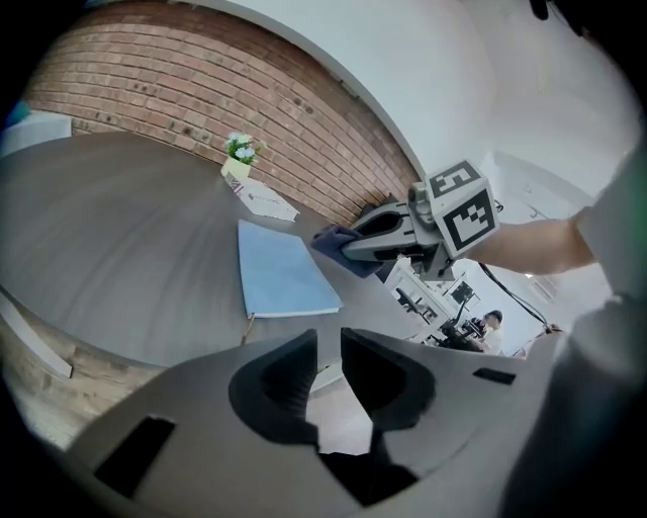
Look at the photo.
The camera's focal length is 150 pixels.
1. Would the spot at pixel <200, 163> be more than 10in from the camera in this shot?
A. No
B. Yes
B
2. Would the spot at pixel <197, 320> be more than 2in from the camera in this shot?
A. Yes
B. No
A
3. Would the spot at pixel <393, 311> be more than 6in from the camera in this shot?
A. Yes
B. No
A
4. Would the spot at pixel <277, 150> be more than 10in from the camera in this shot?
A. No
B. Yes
B
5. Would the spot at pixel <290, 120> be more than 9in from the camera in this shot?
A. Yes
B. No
A
